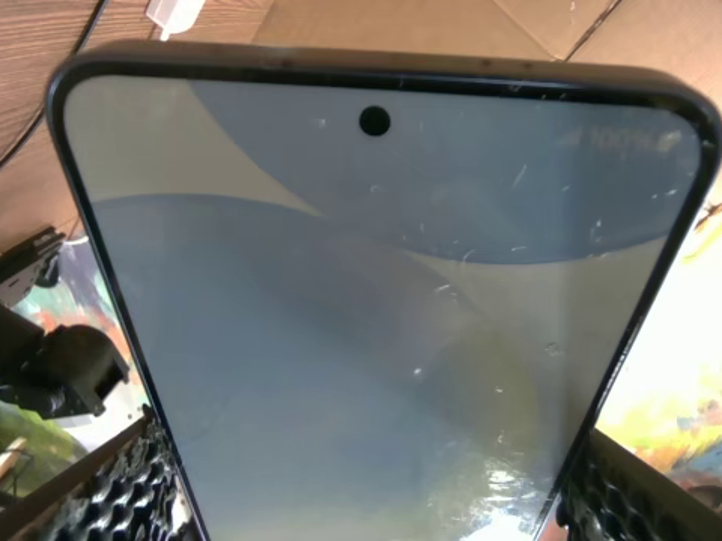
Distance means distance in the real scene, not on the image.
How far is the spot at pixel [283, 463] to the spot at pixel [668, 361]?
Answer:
47.5 inches.
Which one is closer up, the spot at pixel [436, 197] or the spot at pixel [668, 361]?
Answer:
The spot at pixel [436, 197].
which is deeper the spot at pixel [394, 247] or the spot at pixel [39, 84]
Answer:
The spot at pixel [39, 84].
